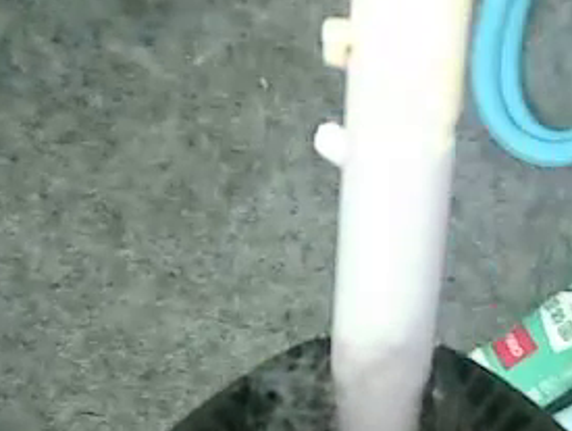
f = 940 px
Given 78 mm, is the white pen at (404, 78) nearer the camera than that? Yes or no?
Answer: no
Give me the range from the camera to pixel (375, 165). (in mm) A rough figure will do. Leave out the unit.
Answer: 105
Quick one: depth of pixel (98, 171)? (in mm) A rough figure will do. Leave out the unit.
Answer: 221
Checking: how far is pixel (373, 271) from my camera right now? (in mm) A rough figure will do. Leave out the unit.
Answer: 111
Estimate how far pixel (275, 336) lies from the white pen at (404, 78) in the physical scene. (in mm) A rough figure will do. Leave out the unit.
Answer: 137
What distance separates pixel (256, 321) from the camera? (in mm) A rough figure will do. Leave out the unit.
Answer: 228
